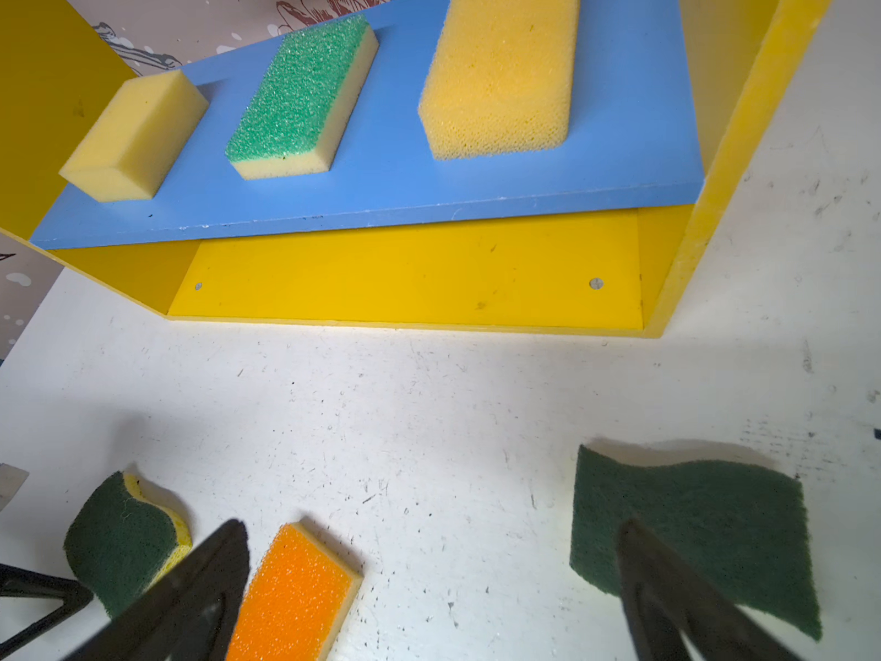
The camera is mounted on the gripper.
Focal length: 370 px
Only counting the approach direction, the dark green sponge near 127,540 is forward of the fingertip plane by 13.8 centimetres.
Looking down the gripper's axis, the fingertips are behind the orange-topped sponge near 303,588 by 8.7 centimetres.
Distance from the fingertips to the green-topped sponge near 725,510: 19.3 centimetres.
To reach the dark green sponge near 127,540, the hand has to go left.
